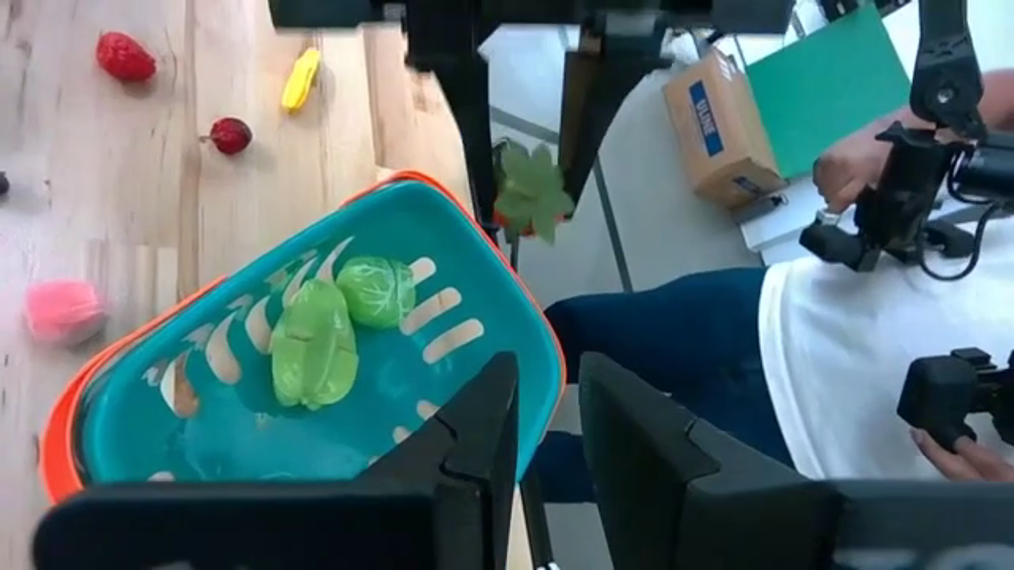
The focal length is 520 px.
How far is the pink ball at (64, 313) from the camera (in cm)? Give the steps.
Actual size ≈ 3.0 cm
Edges: (64, 281), (64, 345)
Apparent size = 345 - 281 = 64 px
Distance = focal length × actual size / apparent size = 520 × 3.0 / 64 = 24.4 cm
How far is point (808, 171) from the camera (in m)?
3.000
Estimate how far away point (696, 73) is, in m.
3.133
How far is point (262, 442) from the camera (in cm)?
29.1
